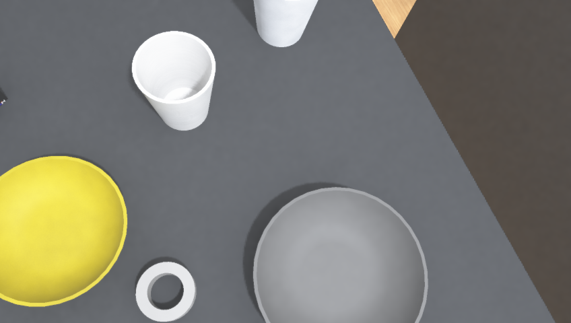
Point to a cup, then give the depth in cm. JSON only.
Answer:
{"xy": [176, 77], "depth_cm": 48.0}

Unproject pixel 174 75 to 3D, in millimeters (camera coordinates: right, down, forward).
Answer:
(-113, -88, 475)

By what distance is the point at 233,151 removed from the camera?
0.486 m

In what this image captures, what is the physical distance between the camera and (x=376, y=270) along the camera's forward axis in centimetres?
45.7

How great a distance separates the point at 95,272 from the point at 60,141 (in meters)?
0.142

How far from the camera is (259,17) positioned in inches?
19.38

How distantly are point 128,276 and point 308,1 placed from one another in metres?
0.309

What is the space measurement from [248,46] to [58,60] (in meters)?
0.202

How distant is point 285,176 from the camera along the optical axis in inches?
19.00

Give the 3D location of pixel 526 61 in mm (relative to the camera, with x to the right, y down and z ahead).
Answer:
(394, -164, 768)

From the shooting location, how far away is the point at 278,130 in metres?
0.498

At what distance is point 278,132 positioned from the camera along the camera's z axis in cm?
49.7

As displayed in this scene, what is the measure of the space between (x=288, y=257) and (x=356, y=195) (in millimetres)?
88

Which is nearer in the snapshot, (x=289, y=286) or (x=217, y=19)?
(x=289, y=286)

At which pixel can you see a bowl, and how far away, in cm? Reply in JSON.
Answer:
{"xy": [339, 262], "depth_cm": 45.7}

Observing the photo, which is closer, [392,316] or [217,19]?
[392,316]

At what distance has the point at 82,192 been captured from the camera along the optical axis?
1.475 ft

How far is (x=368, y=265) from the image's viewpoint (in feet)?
1.504

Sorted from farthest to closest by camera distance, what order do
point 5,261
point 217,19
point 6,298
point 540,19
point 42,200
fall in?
1. point 540,19
2. point 217,19
3. point 42,200
4. point 5,261
5. point 6,298
